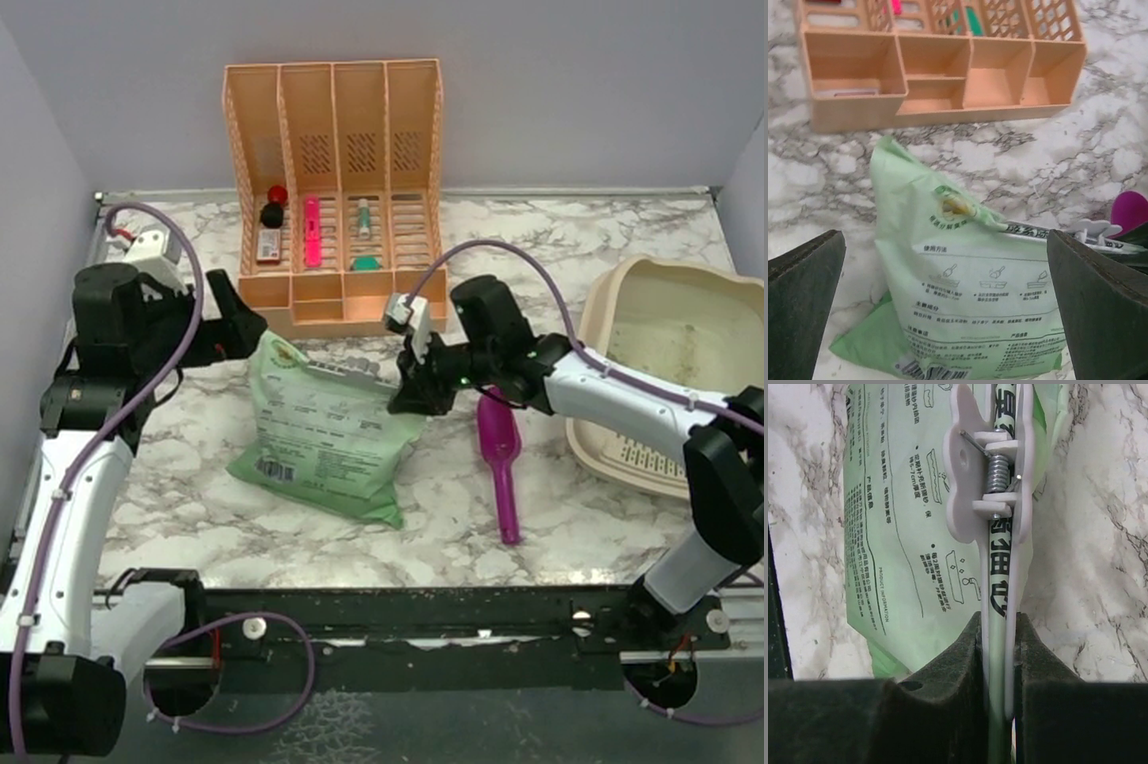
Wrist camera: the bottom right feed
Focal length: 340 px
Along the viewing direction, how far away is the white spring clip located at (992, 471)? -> About 10.5 centimetres.
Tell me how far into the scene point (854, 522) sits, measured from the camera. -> About 20.4 centimetres.
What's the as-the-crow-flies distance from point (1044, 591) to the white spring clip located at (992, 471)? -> About 16.2 centimetres.
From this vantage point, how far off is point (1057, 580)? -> About 24.9 centimetres.
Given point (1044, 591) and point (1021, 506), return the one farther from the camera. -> Point (1044, 591).
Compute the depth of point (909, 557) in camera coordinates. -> About 17.5 centimetres.
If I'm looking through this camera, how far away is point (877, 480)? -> About 19.0 centimetres.
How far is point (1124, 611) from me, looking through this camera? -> About 22.8 centimetres.
